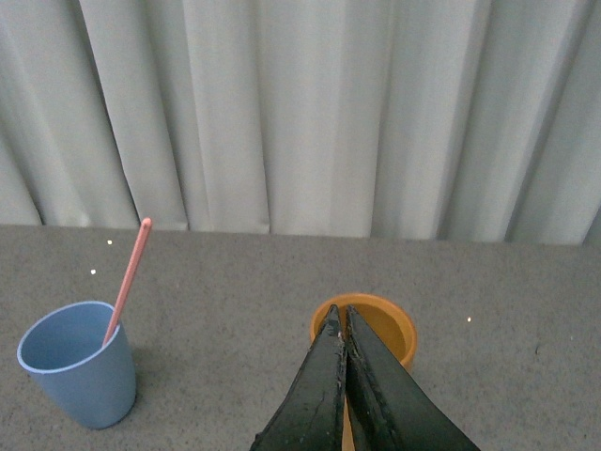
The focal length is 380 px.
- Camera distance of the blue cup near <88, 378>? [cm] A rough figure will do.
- 31 cm
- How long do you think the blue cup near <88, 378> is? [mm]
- 119 mm
